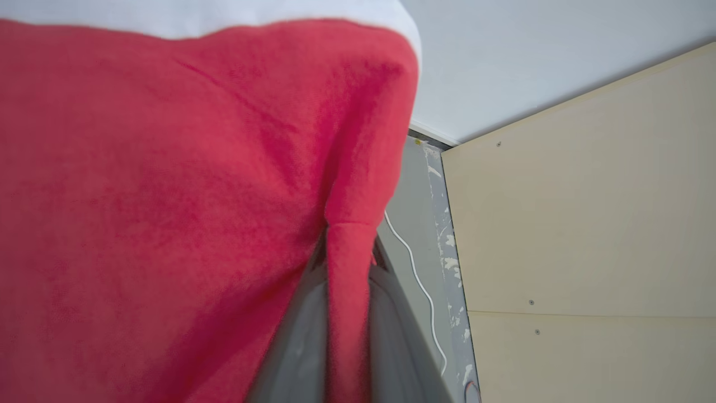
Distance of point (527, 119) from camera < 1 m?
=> Yes.
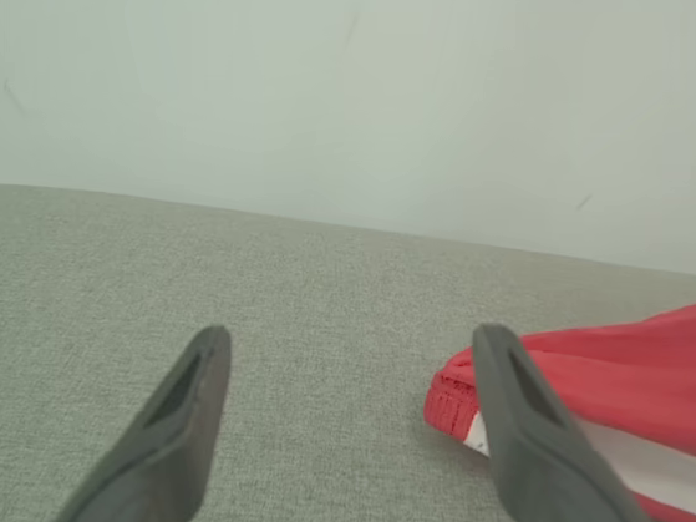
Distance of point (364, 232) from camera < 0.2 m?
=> No.
